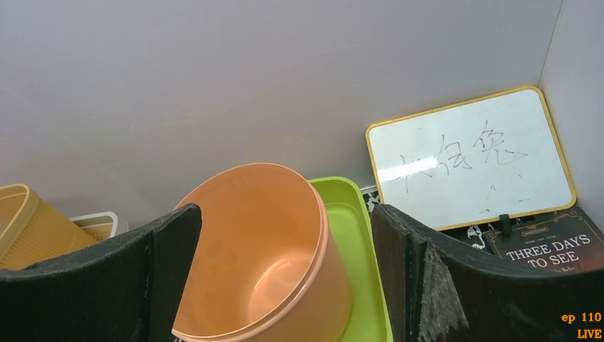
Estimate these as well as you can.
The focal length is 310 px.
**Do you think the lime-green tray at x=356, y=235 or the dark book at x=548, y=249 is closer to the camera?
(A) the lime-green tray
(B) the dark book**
B

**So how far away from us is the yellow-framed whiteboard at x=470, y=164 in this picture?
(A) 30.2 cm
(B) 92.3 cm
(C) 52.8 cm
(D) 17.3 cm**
C

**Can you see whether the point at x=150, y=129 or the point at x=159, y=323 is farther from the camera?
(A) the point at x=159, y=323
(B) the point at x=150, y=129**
B

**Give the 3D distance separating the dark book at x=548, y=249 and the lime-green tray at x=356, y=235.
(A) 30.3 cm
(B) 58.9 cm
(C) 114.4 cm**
A

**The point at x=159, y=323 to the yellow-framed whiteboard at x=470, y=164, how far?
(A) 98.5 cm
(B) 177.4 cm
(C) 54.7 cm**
C

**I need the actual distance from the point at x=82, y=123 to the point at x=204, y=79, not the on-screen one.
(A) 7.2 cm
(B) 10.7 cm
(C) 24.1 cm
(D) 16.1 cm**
C

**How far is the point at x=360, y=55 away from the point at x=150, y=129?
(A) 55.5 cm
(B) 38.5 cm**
B

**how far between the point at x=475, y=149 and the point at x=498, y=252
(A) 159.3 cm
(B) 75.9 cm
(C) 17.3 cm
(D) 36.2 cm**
C

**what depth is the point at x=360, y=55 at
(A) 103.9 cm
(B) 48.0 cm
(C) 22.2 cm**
B

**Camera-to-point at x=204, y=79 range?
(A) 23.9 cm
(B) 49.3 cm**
B

